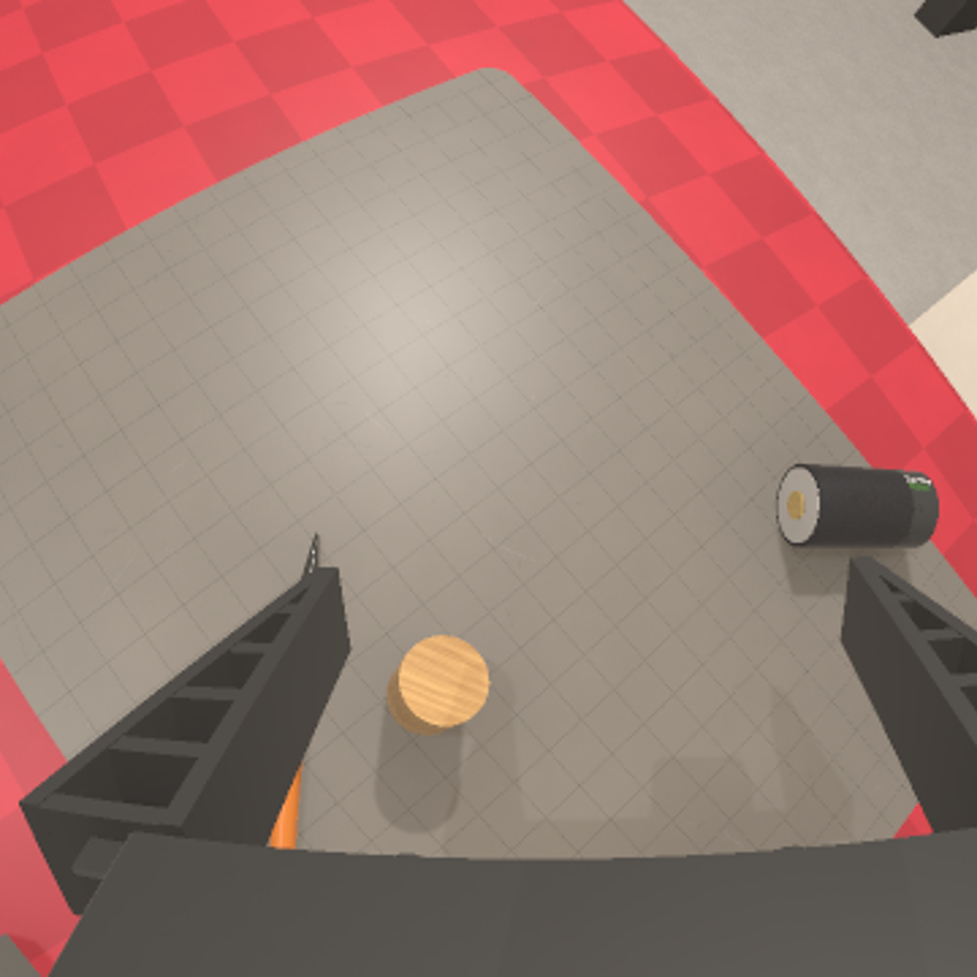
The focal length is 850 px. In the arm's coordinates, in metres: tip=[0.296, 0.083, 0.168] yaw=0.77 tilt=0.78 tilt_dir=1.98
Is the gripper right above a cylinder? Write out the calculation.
Cylinder: pixel (438, 685)
Where the gripper would land if lowered vertically: (469, 690)
Gap right in the image ≈ -0.009 m
Gap up in the image ≈ 0.001 m
Image right, in the arm's axes = (cos(yaw), sin(yaw)) = (cos(0.77), sin(0.77)) = (0.718, 0.696)
Image up, in the arm's axes = (-sin(yaw), cos(yaw)) = (-0.696, 0.718)
Move = gap right × image right + gap up × image up = -0.009 × (0.718, 0.696) + 0.001 × (-0.696, 0.718) = (-0.007, -0.006) m
New position = tip + move = (0.296, 0.083) + (-0.007, -0.006) = (0.289, 0.077) m
Length of the move = √((-0.007)² + (-0.006)²) = 0.009 m
Lined up (within 0.02 m)? 0.009 < 0.02, so yes
